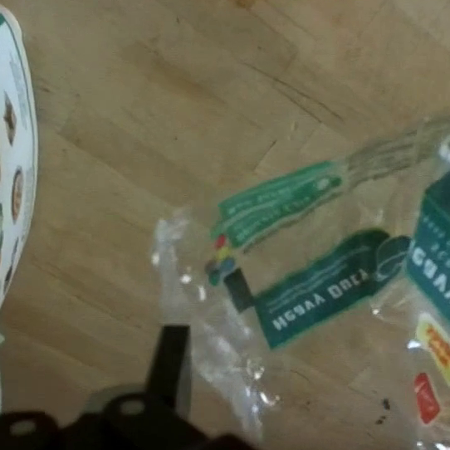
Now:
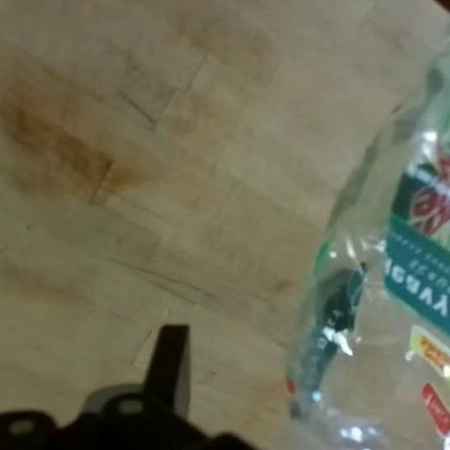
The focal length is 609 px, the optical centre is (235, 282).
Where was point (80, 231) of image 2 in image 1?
[225, 31]
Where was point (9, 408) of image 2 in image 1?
[143, 186]
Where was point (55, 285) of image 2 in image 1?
[195, 81]
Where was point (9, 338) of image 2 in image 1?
[150, 124]
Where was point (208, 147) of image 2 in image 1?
out of view
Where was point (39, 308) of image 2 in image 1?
[178, 100]
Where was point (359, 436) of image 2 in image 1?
out of view
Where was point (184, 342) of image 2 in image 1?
on the gripper
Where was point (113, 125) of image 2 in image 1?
out of view
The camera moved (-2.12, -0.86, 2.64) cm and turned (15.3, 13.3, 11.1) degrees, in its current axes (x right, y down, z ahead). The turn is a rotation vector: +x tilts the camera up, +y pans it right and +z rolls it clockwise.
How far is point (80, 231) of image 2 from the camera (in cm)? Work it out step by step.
Same point in image 1: (225, 31)
Lens distortion: small
Without the rotation = (225, 31) rotated by (-15.3, -13.3, -11.1) degrees = (54, 220)
Disparity in x = 54 - 80 = -26 px
Pixels from centre = 54 - 235 = -181 px
Depth = (focal length * move right - pixels from centre * move ahead) / disparity = (609 * (-2.12) - (-181) * 2.64) / (-26) = (-1291.08 - (-477.84)) / (-26) = -813.24 / (-26) = 31.3 cm
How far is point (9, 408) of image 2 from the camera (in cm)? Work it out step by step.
Same point in image 1: (143, 186)
Lens distortion: small
Without the rotation = (143, 186) rotated by (-15.3, -13.3, -11.1) degrees = (-11, 384)
Disparity in y = 384 - 408 = -24 px
Pixels from centre = 384 - 282 = 102 px
Depth = (focal length * move down - pixels from centre * move ahead) / disparity = (609 * (-0.86) - 102 * 2.64) / (-24) = (-523.74 - 269.28) / (-24) = -793.02 / (-24) = 33.0 cm
